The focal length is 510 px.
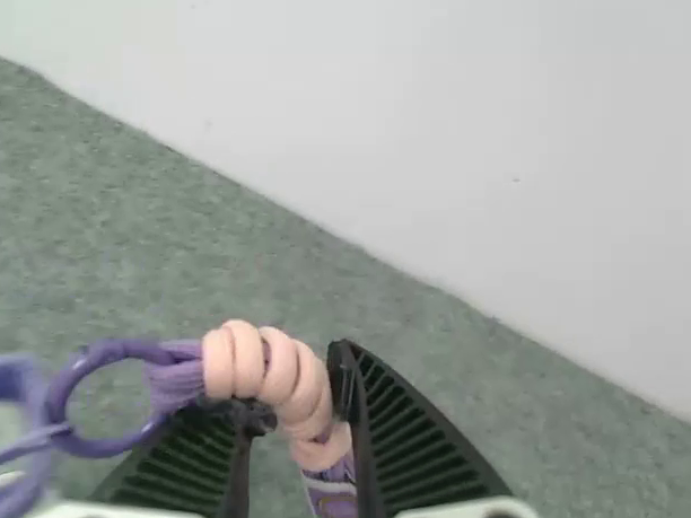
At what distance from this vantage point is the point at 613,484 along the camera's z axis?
404mm

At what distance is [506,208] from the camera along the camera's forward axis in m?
0.405

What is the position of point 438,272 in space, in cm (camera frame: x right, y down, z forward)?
(8.6, 1.3, 46.9)

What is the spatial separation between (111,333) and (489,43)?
298mm

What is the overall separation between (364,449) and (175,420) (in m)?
0.035

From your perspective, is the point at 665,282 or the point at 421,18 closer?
the point at 421,18

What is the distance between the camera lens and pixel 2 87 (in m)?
0.405

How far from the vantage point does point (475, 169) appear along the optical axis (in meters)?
0.387

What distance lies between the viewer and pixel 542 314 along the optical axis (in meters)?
0.476

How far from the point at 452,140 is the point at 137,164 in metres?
0.249

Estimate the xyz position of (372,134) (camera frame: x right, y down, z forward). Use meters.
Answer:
(0.020, -0.094, 0.387)

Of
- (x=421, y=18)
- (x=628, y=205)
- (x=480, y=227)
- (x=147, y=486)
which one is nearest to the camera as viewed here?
(x=147, y=486)

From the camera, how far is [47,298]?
32.2 centimetres

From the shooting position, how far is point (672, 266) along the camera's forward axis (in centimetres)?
40.7

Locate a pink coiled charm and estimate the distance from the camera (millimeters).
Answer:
[274, 375], 104 millimeters

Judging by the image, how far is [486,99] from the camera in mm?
345

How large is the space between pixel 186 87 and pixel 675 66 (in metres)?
0.333

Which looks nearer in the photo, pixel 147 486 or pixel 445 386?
pixel 147 486
